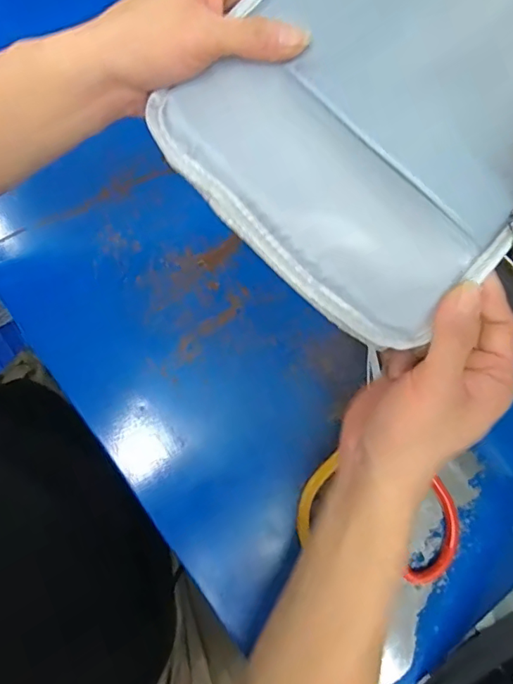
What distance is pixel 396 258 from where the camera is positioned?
0.288 metres

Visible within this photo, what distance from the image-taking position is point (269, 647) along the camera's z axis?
313mm

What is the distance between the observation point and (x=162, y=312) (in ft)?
1.456

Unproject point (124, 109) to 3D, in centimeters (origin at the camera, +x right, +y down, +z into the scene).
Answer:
(-8.1, -14.6, 30.0)

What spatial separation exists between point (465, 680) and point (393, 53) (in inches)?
16.86

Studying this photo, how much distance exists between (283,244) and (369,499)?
158 millimetres

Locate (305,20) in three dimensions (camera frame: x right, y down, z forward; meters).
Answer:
(0.029, -0.194, 0.280)

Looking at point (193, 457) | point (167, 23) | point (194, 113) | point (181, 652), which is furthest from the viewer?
point (181, 652)

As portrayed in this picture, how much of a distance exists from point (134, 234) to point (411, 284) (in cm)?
27.3

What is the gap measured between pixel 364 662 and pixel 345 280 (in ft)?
0.699

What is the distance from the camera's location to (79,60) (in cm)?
27.4

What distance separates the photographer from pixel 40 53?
276 mm

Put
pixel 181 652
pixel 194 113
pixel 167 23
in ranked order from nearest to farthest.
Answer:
pixel 167 23 → pixel 194 113 → pixel 181 652

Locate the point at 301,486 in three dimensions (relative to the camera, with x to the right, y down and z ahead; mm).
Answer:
(38, 116, 406)

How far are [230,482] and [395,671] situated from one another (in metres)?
0.185

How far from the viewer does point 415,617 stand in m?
0.387

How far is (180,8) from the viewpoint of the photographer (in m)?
0.264

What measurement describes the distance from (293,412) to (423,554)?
0.151 m

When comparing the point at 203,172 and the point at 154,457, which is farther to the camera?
the point at 154,457

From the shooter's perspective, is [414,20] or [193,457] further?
[193,457]

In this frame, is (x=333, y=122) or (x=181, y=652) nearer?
(x=333, y=122)

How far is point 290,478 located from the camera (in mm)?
411

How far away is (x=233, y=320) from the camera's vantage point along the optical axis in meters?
0.440
